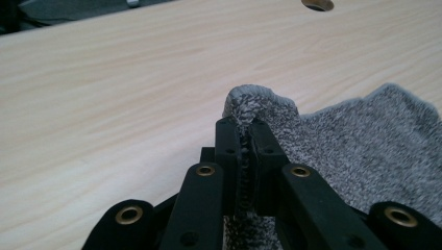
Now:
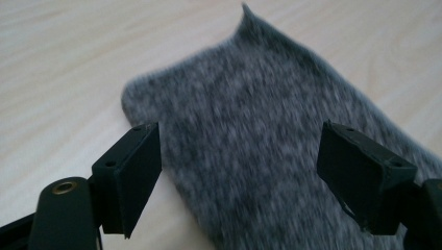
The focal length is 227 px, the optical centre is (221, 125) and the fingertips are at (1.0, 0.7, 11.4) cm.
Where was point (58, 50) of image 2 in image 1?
[205, 79]
